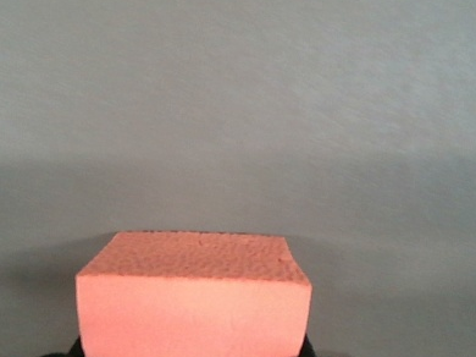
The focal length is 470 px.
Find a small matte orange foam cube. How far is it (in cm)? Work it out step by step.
Pixel: (193, 318)
Edge pixels: (82, 342), (302, 342)
Size in the image = 302 - 82 = 220 px
True size ≈ 5.8 cm
Depth = focal length * true size / size in the image = 470 * 5.8 / 220 = 12.4 cm
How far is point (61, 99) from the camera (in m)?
0.17
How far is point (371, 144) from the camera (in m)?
0.18
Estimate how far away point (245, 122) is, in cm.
17.3
